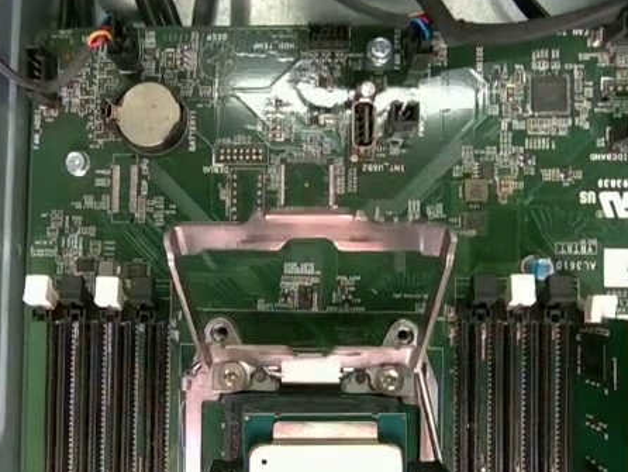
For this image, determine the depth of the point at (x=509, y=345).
It's roughly 164mm from the lens.

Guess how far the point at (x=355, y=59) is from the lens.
Around 176mm.

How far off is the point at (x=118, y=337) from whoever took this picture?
Depth: 165mm.

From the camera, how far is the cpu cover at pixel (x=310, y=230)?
It's about 170mm away.

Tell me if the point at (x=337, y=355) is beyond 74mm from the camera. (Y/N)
Y.

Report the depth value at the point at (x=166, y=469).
Maybe 164mm.

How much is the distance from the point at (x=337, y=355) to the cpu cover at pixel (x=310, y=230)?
Roughly 38mm.

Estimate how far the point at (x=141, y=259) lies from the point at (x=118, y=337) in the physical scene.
Around 25mm, point to point.

